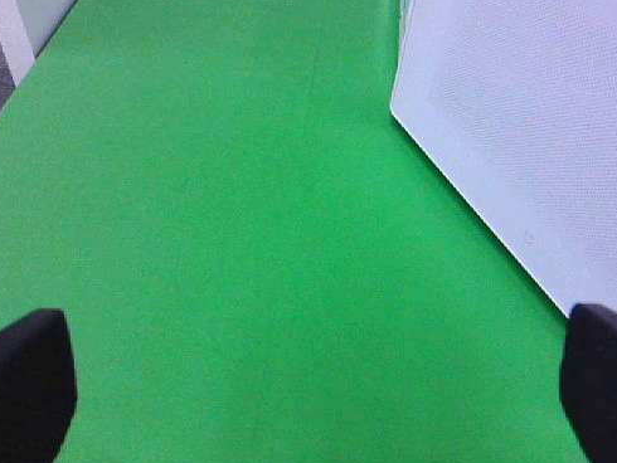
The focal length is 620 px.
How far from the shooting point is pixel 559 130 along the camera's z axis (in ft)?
1.185

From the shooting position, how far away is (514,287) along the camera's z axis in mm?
438

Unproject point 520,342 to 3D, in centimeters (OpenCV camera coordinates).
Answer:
(13.9, 7.3, 41.3)

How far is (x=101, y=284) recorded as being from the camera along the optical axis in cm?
43.4

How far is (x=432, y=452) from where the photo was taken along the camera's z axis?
0.370 meters

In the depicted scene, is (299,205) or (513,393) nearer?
(513,393)

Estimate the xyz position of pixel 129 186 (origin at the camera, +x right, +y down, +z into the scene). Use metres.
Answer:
(-0.140, -0.035, 0.488)

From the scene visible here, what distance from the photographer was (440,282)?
1.442 ft

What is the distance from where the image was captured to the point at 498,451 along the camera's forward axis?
37.1 centimetres

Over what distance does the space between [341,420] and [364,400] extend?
19 millimetres

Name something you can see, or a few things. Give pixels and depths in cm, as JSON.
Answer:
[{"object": "microwave door", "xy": [576, 105], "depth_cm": 34.3}]

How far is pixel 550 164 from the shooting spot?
0.378m

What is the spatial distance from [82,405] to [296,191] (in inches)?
8.31

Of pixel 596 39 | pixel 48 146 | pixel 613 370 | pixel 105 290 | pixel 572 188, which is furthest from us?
pixel 48 146

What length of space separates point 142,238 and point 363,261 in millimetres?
162

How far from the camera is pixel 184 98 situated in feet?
1.810

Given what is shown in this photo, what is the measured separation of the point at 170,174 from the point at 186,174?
0.013 m

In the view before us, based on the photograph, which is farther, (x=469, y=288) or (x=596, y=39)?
(x=469, y=288)
